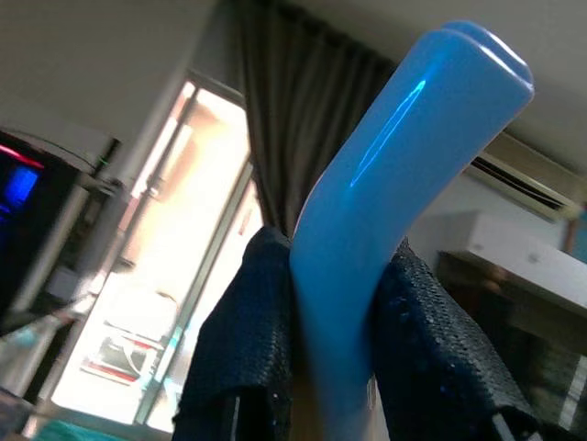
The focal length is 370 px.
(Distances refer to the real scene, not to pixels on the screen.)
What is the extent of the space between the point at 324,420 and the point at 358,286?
0.04 m

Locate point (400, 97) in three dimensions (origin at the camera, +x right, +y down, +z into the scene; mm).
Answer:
(20, -23, 71)

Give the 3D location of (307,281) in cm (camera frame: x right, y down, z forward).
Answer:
(0.3, 1.3, 7.5)

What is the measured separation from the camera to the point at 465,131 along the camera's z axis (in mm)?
71

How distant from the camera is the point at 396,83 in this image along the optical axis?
74 millimetres

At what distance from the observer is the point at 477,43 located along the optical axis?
0.07m

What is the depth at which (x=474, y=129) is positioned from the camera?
7.2 cm

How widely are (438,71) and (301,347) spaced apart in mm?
61

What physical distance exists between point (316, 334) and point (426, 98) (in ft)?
0.17

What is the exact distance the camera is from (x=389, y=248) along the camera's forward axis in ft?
0.24

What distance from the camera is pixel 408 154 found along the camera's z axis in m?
0.07

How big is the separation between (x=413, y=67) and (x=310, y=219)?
0.04 meters

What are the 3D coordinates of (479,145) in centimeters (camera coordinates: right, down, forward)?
(3.8, -1.4, 7.5)

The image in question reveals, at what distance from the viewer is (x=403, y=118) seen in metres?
0.07

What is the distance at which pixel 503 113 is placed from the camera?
7.2 cm

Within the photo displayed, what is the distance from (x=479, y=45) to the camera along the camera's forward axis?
0.07m
